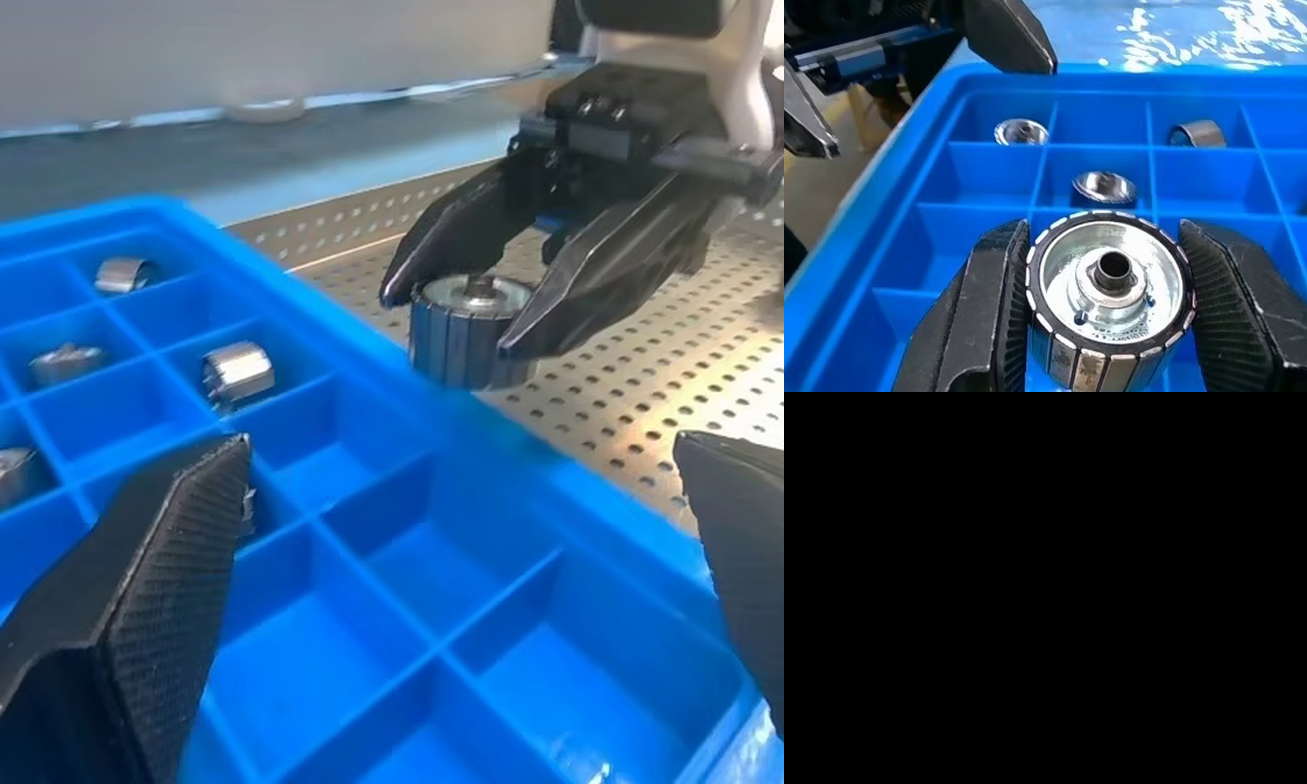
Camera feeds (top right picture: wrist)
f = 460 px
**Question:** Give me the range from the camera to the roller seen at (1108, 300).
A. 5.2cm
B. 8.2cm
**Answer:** B. 8.2cm

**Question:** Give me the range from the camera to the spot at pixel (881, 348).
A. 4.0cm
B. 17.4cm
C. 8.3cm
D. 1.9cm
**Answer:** B. 17.4cm

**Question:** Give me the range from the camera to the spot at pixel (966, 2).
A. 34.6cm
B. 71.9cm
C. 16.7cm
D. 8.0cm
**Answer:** C. 16.7cm

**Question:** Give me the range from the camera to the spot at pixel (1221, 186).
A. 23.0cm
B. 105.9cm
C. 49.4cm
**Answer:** A. 23.0cm

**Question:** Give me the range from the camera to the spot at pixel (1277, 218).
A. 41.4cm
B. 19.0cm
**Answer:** B. 19.0cm

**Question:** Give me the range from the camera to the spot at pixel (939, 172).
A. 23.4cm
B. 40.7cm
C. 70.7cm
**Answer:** A. 23.4cm

